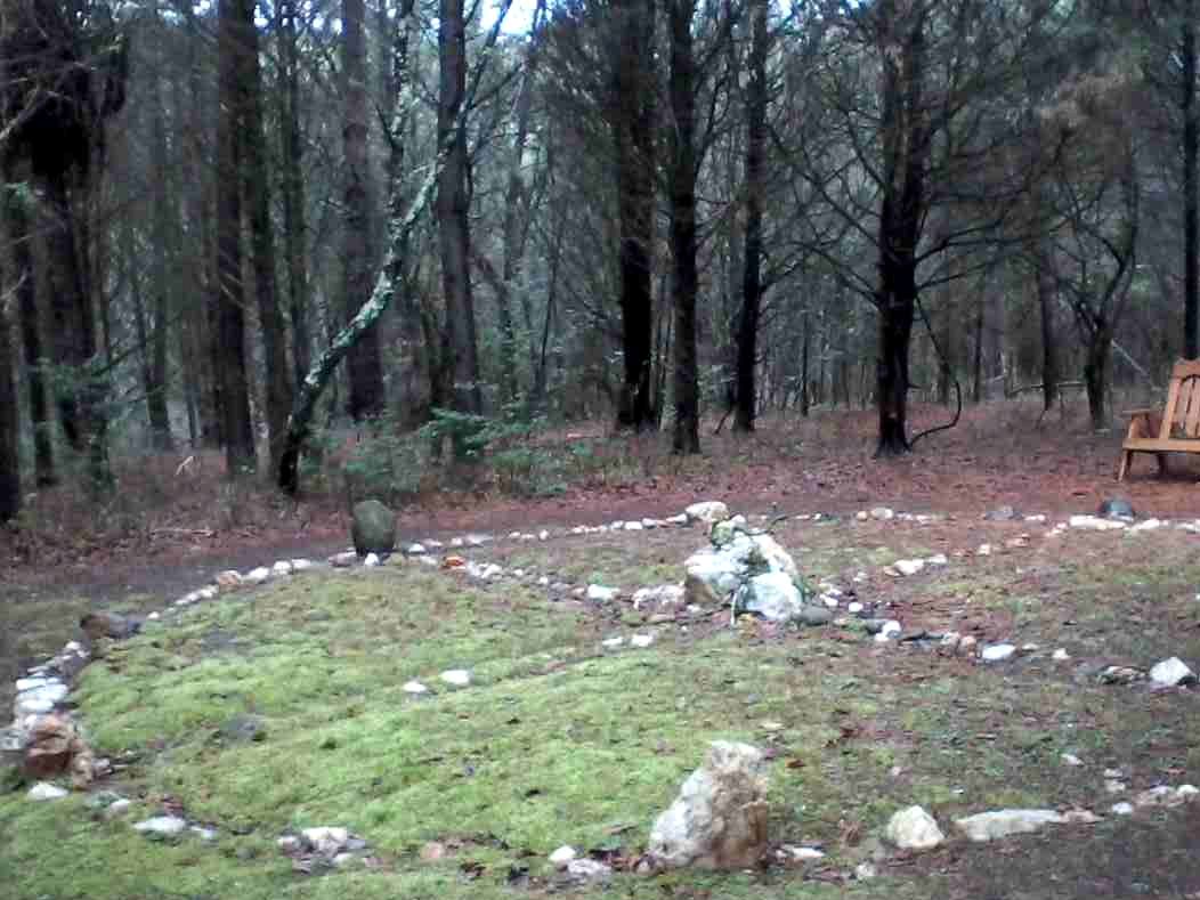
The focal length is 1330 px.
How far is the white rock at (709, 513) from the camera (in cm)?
982.8
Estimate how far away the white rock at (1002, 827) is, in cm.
393.4
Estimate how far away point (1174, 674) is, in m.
5.379
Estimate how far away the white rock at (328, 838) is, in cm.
410.5
